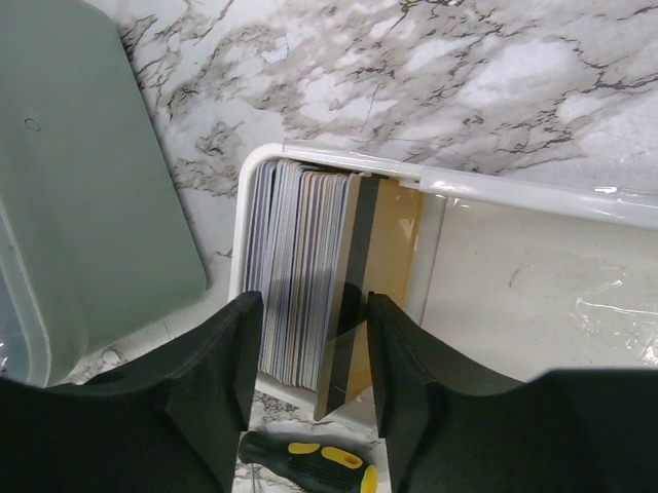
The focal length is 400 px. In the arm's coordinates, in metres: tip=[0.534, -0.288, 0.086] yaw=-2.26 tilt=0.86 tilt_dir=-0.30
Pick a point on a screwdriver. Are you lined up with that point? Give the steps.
Screwdriver: pixel (321, 467)
Going straight down, the gripper lands at: (314, 302)
Offset right in the picture ≈ -0.019 m
Offset up in the picture ≈ -0.098 m
Picture right, in the arm's axes = (cos(yaw), sin(yaw)) = (cos(-2.26), sin(-2.26)) = (-0.636, -0.772)
Picture up, in the arm's axes = (-sin(yaw), cos(yaw)) = (0.772, -0.636)
Move = offset right × picture right + offset up × picture up = -0.019 × (-0.636, -0.772) + (-0.098) × (0.772, -0.636) = (-0.064, 0.077) m
Goal = tip + move = (0.534, -0.288) + (-0.064, 0.077) = (0.470, -0.211) m
Length of the move = √((-0.064)² + 0.077²) = 0.100 m
Lined up (within 0.02 m)? 0.100 ≥ 0.02, so no
